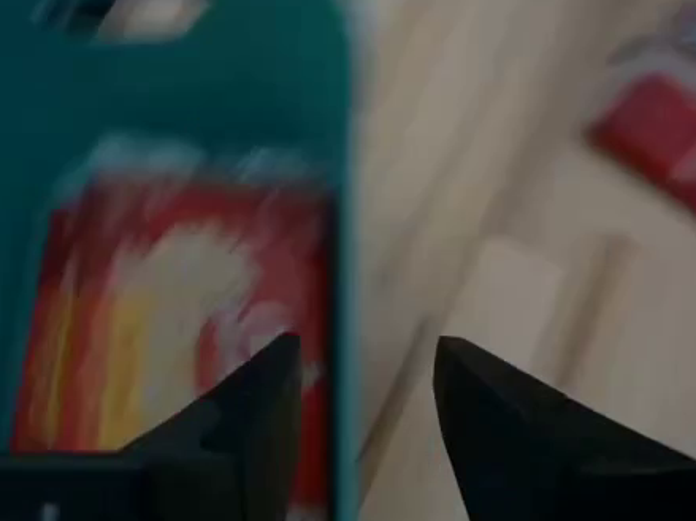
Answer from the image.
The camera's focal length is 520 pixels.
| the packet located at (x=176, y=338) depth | 19 centimeters |
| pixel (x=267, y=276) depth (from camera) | 19 centimeters |
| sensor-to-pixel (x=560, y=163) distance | 26 centimeters |
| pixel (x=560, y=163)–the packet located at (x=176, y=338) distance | 20 centimeters |
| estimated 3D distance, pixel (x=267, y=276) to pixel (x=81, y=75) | 11 centimeters |
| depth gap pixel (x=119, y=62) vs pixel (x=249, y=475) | 14 centimeters |
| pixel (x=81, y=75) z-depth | 20 centimeters |
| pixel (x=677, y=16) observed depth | 28 centimeters |
